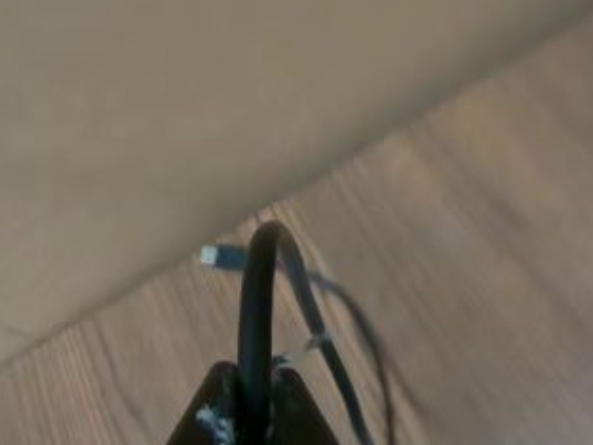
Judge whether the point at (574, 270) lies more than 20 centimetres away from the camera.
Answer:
Yes
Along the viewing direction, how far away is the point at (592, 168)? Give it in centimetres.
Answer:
40.7 centimetres from the camera.
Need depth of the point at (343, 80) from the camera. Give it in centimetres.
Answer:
I'd estimate 38.7 centimetres.
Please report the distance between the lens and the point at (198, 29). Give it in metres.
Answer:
The point at (198, 29) sits about 0.305 metres away.
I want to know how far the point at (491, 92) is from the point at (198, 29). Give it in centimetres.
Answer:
It comes to 23.8 centimetres.
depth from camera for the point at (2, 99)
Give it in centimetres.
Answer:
Somewhere near 28.7 centimetres.
